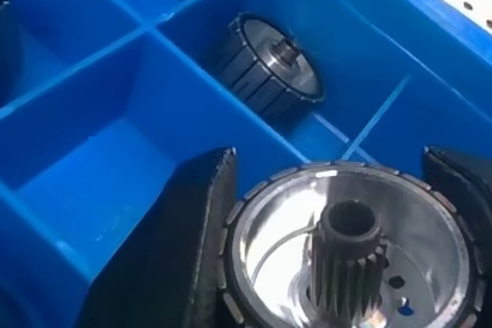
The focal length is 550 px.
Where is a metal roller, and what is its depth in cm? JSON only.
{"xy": [350, 283], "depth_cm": 7.2}
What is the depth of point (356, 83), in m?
0.176
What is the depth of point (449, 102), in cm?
16.2
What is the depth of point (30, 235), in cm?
10.9
